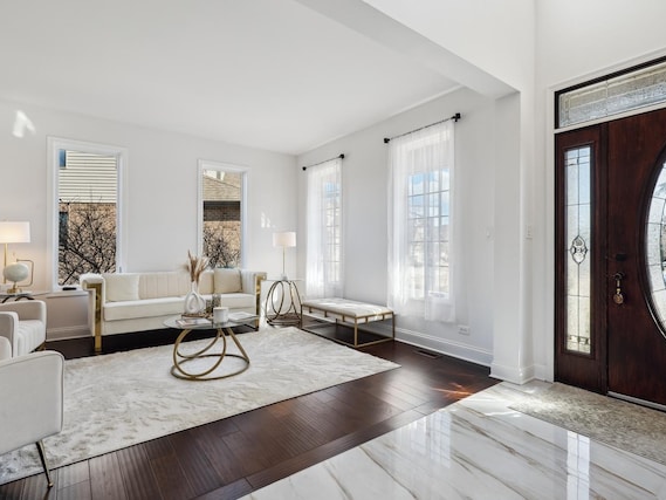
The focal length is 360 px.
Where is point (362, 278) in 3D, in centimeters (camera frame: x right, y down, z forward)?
(42, 40, 519)

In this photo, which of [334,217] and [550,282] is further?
[334,217]

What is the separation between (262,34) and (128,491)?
3223mm

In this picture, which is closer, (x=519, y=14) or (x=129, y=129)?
(x=519, y=14)

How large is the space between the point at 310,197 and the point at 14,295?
416 cm

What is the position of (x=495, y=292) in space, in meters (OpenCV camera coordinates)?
(1.50, 0.39, 3.39)

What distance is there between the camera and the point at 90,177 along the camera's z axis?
4.84 m

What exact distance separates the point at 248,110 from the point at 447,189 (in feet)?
8.70

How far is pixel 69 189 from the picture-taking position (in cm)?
471

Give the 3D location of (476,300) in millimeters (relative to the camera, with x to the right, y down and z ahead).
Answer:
(1500, 526, 3816)

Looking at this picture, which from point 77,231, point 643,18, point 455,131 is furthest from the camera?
point 77,231

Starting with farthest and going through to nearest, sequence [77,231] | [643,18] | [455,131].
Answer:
[77,231] → [455,131] → [643,18]

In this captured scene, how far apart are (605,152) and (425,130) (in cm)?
178

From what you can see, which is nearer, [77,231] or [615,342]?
[615,342]

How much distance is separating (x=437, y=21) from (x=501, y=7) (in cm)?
99

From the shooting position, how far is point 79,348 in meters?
4.05

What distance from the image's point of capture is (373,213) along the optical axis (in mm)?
5015

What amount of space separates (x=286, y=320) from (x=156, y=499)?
4.09m

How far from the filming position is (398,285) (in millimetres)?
4510

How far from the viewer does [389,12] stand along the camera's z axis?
7.05ft

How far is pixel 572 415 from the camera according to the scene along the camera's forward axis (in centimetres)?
262

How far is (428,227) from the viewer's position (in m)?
4.17

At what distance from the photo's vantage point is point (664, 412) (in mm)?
2657
